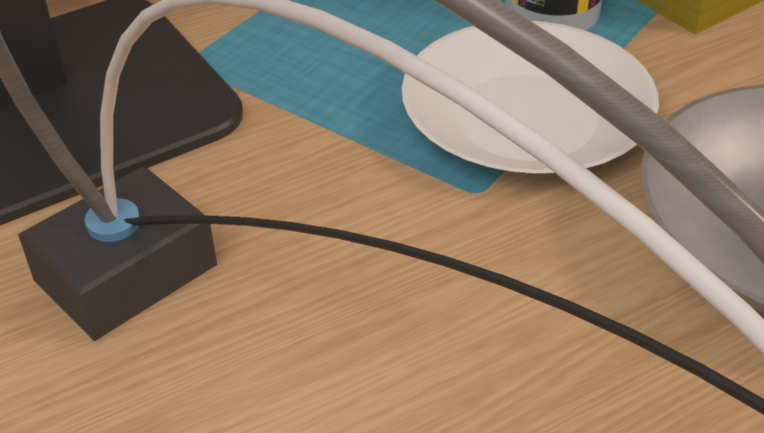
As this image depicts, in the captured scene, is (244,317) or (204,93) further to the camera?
(204,93)

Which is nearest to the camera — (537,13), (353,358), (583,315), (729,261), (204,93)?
(583,315)

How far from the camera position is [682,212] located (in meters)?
0.56

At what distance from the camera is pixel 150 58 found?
26.57 inches

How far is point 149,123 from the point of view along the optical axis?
626 mm

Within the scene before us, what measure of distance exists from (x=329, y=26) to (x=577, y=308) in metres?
0.12

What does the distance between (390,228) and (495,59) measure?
156mm

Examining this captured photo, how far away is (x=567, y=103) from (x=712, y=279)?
419mm

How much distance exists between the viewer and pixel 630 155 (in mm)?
614

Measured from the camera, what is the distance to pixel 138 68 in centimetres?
66.7

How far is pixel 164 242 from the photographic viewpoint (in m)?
0.52

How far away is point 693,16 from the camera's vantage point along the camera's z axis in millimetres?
697

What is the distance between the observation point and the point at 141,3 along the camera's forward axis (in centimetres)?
72.2

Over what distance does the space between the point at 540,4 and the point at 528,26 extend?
460 millimetres

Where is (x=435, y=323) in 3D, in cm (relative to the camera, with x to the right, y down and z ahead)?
(2.6, 5.2, 52.4)

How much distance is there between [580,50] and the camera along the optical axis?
2.175 ft

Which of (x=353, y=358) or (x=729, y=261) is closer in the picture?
(x=353, y=358)

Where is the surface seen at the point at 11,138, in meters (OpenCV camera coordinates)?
(-0.213, -0.045, 0.618)

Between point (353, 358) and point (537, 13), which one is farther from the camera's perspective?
point (537, 13)

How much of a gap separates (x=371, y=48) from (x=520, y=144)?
5.7 centimetres

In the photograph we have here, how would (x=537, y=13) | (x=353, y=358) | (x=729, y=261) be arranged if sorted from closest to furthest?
(x=353, y=358) → (x=729, y=261) → (x=537, y=13)

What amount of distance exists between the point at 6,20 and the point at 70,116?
64 millimetres

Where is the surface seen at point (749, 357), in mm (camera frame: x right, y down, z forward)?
(172, 66, 505)
